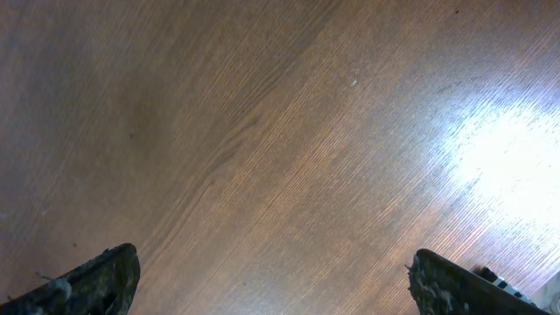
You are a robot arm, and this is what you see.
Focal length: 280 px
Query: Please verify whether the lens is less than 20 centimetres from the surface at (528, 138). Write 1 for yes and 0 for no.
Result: 0
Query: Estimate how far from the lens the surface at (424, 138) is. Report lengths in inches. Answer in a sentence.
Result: The surface at (424, 138) lies at roughly 12.4 inches from the camera.
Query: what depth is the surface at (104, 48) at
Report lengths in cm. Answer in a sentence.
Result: In this image, the depth of the surface at (104, 48) is roughly 34.4 centimetres.
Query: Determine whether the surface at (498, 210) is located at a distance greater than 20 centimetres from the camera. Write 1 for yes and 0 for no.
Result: 1
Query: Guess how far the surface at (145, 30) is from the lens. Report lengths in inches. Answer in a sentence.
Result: The estimated depth of the surface at (145, 30) from the camera is 13.1 inches.
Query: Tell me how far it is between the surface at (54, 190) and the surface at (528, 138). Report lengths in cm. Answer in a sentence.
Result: In the real scene, the surface at (54, 190) and the surface at (528, 138) are separated by 58.6 centimetres, point to point.
